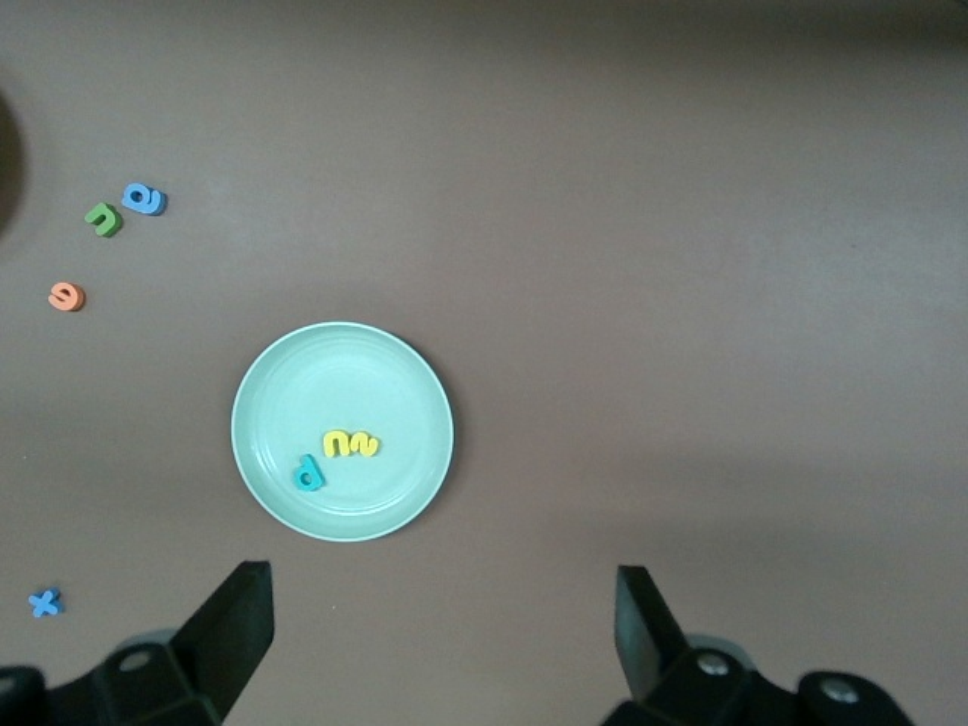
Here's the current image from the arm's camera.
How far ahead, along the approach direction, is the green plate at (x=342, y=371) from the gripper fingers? I'd say 37.5 centimetres.
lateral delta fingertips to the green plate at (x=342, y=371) Approximately 11.8 centimetres to the left.
